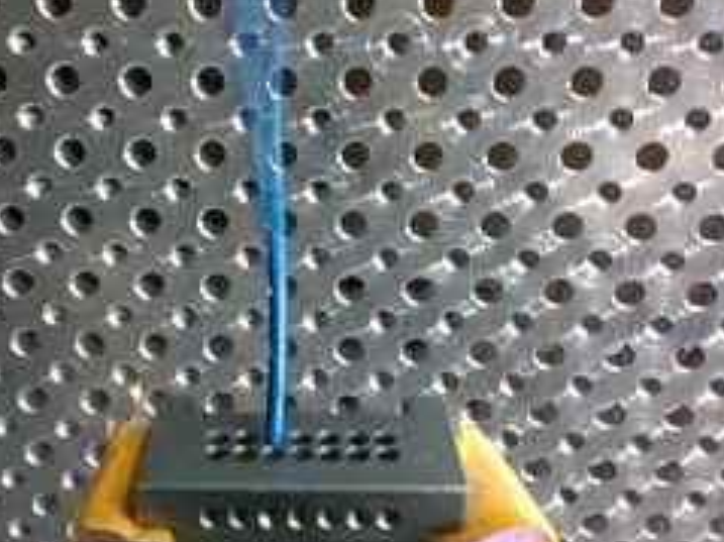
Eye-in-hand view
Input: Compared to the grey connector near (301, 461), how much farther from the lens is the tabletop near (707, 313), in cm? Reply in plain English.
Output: Approximately 16 centimetres.
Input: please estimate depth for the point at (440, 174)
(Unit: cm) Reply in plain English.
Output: I'd estimate 26 centimetres.
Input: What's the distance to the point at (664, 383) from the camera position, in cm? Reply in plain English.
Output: I'd estimate 28 centimetres.
